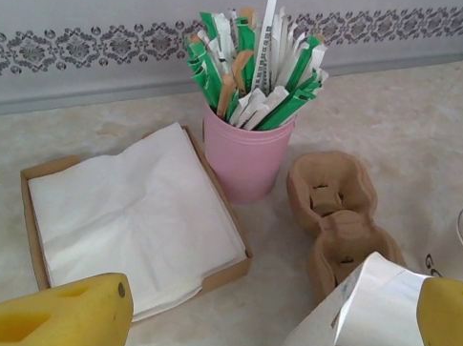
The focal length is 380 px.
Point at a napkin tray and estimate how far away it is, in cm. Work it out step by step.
Pixel: (126, 213)
Edges: (34, 260), (224, 200)
Size in pixels = √((224 − 34)² + (260 − 200)²) = 199 px
Actual size ≈ 21.3 cm
Distance from the camera = focal length × actual size ÷ size in pixels = 380 × 21.3 ÷ 199 = 40.7 cm
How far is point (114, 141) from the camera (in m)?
0.55
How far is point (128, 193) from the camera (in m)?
0.45
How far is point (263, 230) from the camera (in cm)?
50.2
